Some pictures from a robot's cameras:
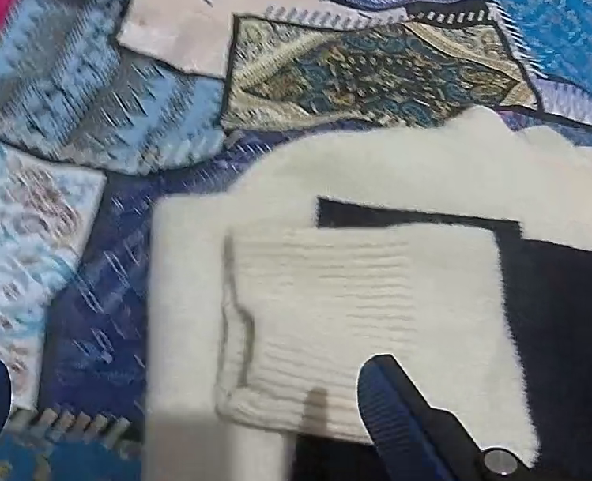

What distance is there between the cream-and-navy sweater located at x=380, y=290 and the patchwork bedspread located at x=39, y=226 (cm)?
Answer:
16.3
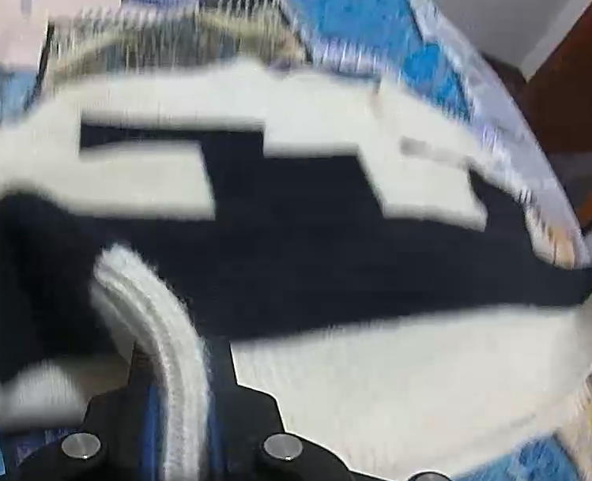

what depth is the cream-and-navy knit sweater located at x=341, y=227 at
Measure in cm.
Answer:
24.2
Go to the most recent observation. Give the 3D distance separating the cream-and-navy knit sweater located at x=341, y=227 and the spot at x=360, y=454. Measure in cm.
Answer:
11.0
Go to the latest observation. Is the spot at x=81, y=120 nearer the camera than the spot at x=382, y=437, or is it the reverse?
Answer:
spot at x=382, y=437
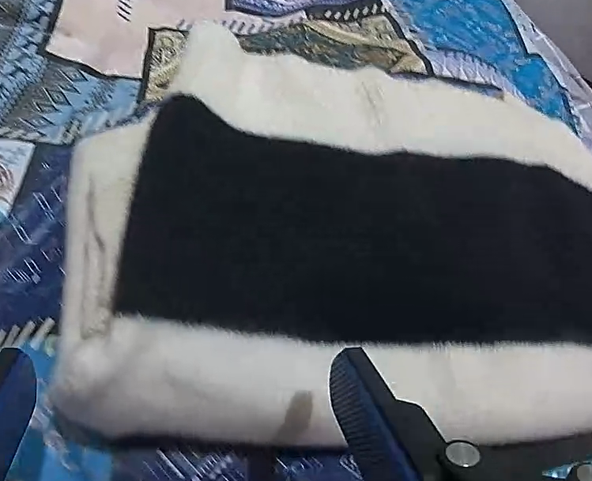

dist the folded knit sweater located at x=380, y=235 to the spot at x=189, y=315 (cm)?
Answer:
8.4
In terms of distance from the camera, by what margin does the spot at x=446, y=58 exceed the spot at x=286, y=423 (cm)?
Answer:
24.8
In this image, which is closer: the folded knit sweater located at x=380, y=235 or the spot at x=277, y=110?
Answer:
folded knit sweater located at x=380, y=235
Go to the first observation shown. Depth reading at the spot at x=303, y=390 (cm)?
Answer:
15.9
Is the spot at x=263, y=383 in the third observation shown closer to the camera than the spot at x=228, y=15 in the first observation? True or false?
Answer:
true
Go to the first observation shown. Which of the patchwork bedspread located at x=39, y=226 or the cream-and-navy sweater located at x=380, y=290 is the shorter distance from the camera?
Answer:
cream-and-navy sweater
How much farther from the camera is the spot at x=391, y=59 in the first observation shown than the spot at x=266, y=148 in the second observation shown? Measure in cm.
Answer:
9.1
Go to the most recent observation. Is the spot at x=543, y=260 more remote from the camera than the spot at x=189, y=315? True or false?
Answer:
true
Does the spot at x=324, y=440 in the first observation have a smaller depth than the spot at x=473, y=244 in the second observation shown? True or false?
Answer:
true
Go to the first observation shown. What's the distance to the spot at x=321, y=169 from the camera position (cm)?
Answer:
21.2
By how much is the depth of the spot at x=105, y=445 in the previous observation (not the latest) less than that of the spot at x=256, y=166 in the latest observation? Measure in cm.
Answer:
11.9
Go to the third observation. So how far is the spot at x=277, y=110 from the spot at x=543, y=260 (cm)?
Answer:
14.5
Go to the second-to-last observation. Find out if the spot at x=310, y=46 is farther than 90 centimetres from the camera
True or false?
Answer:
false
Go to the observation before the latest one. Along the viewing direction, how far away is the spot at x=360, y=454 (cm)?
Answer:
17.6
